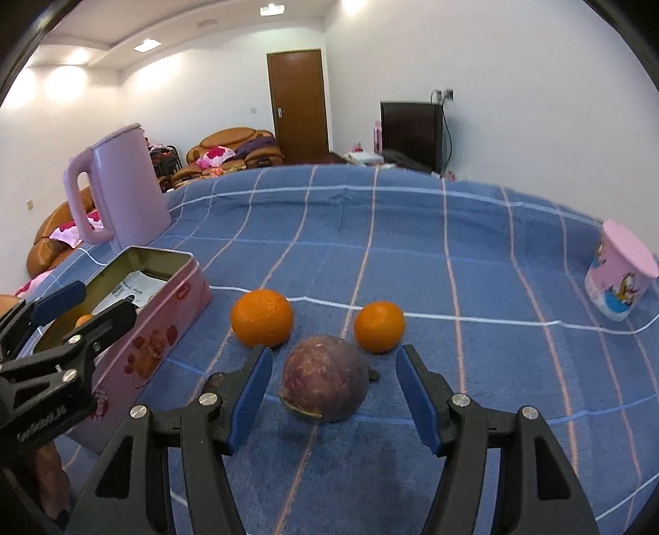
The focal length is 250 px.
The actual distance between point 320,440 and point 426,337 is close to 105 mm.
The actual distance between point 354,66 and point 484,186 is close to 3065 mm.
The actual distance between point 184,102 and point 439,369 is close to 4553 mm.
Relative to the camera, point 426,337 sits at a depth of 176 mm.
